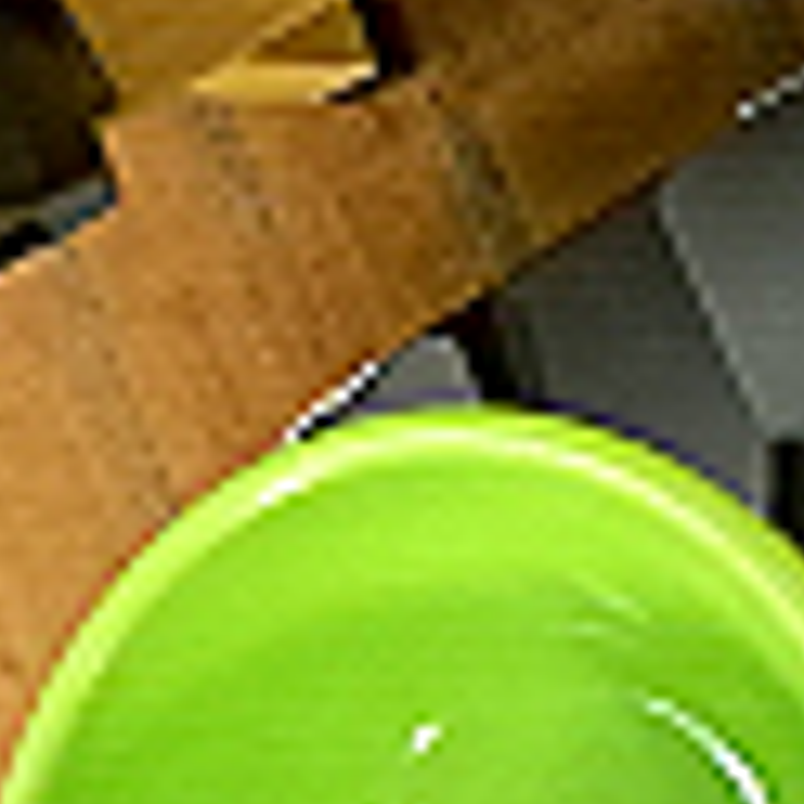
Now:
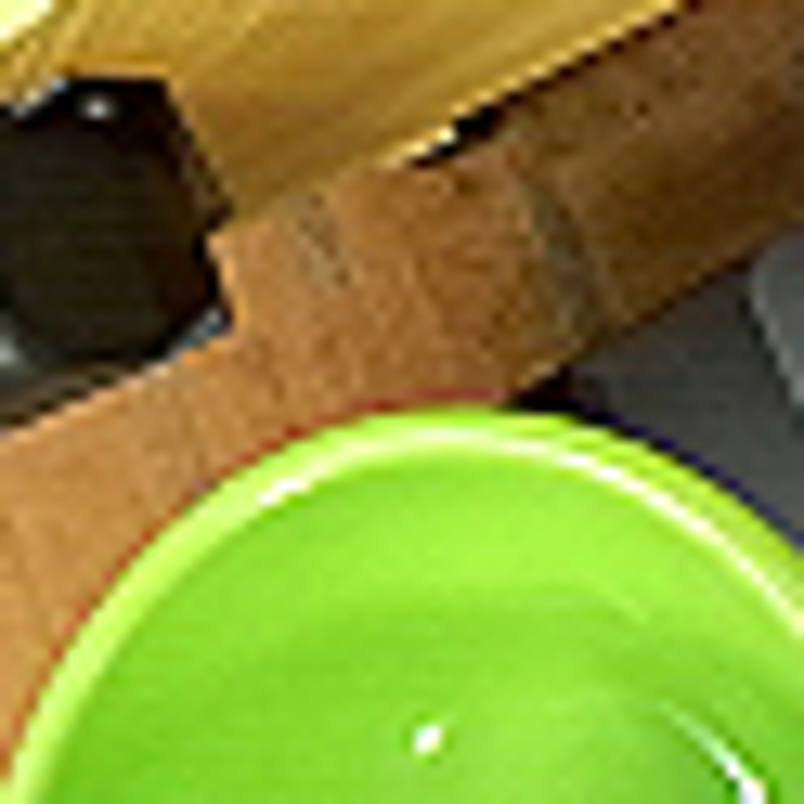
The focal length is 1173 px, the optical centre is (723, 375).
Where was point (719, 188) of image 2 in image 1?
[635, 116]
